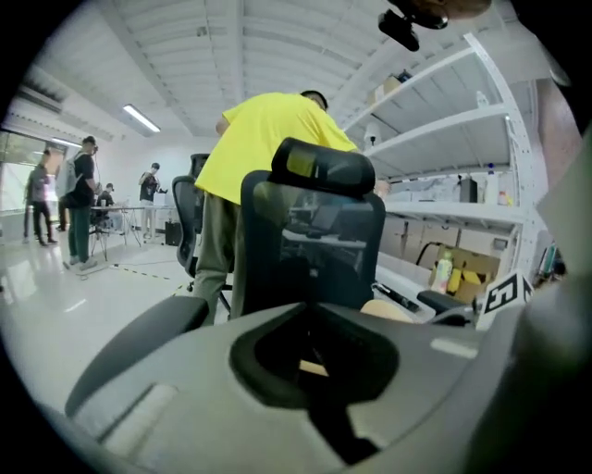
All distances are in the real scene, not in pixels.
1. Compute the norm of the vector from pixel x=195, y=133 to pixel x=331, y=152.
~157.5 inches
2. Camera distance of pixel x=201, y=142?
~100.1 inches
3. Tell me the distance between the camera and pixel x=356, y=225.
~17.6 inches
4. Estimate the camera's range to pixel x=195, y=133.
~95.9 inches
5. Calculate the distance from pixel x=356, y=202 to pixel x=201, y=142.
~156.2 inches
